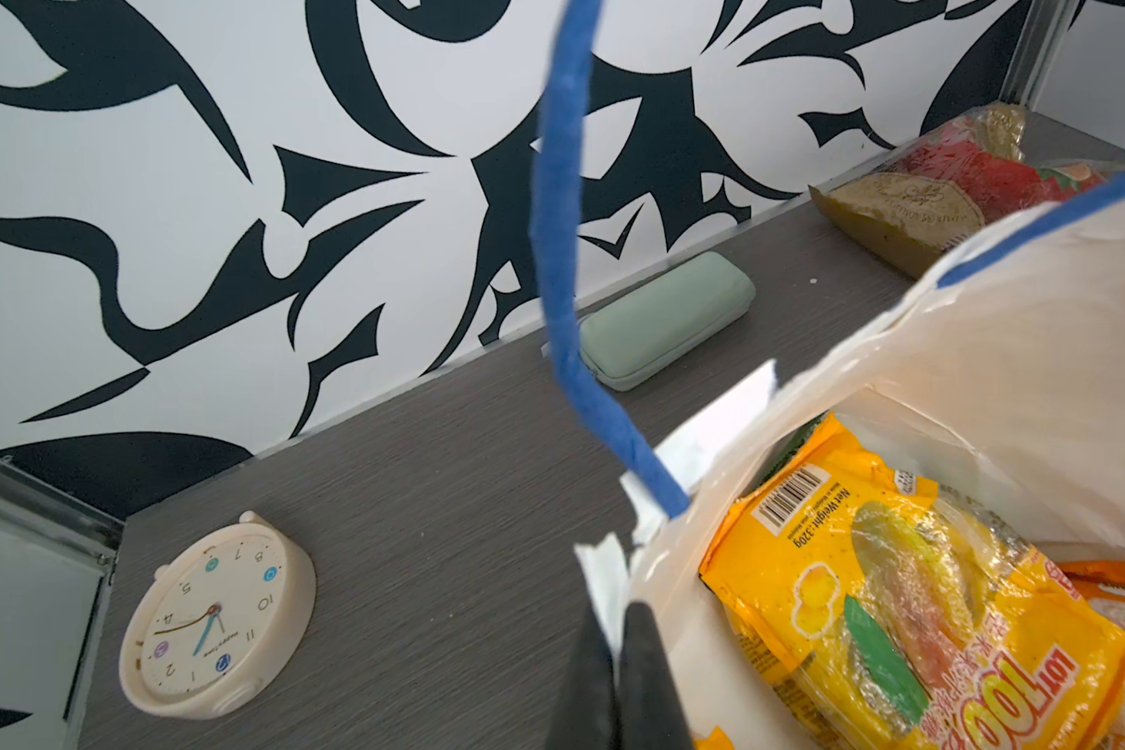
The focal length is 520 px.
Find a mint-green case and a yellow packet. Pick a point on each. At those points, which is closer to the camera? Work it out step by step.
Mint-green case: pixel (668, 317), depth ≈ 48.7 cm
Yellow packet: pixel (910, 621), depth ≈ 27.1 cm
Compare the depths: 27.1 < 48.7
Closer: yellow packet
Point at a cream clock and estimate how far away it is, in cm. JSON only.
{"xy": [220, 621], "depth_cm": 38.8}
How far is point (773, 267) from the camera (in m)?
0.56
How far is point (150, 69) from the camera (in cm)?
34.4
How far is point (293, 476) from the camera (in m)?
0.50
